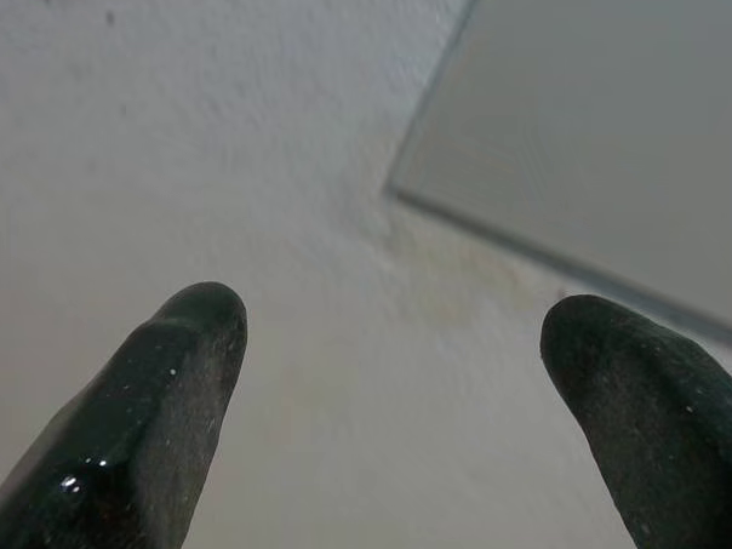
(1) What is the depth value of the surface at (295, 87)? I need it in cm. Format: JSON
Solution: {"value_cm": 19.4}
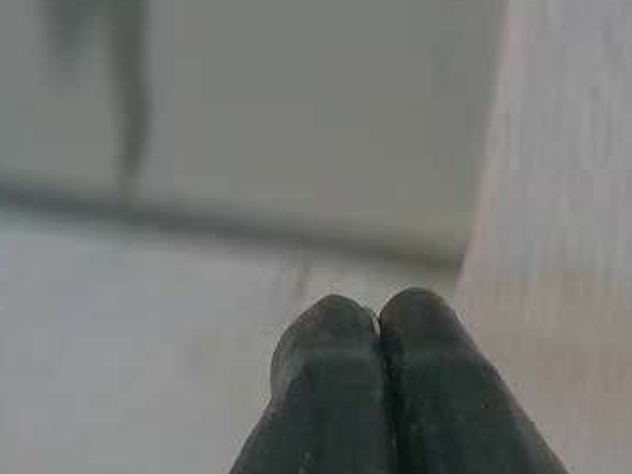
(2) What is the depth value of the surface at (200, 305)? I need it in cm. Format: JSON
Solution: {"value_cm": 17.8}
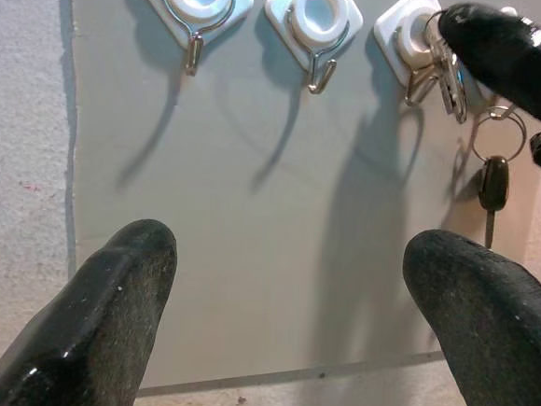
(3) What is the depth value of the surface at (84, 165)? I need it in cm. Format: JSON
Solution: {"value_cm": 17.7}
